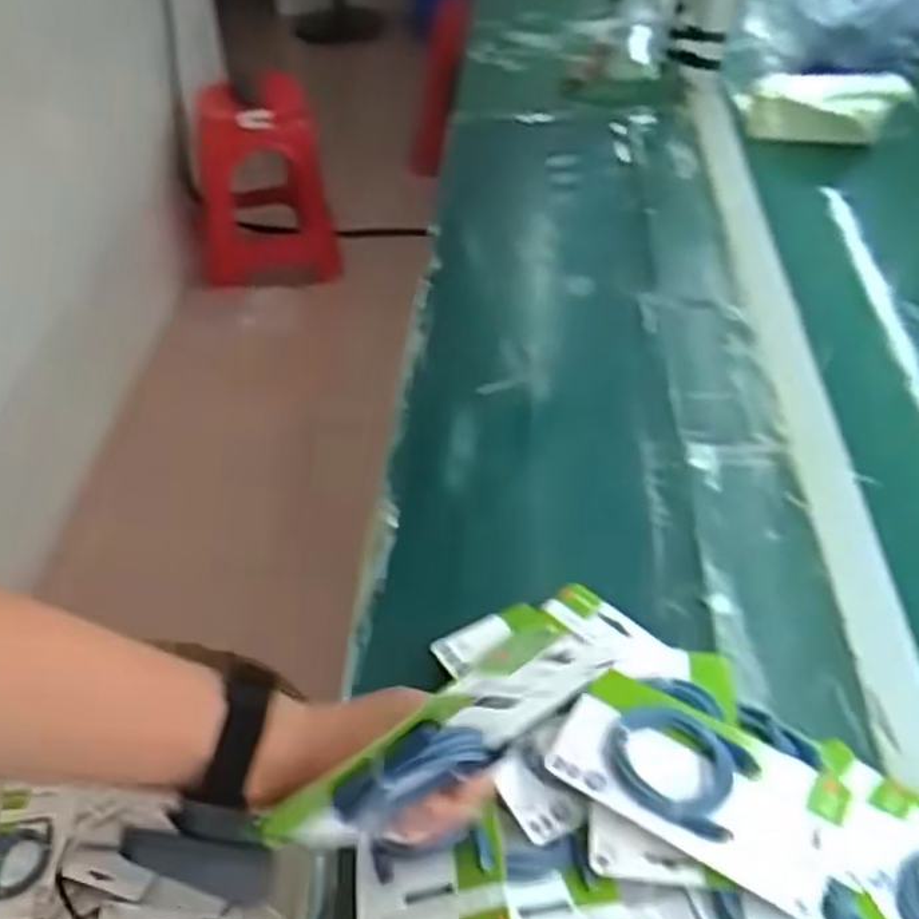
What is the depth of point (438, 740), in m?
0.42
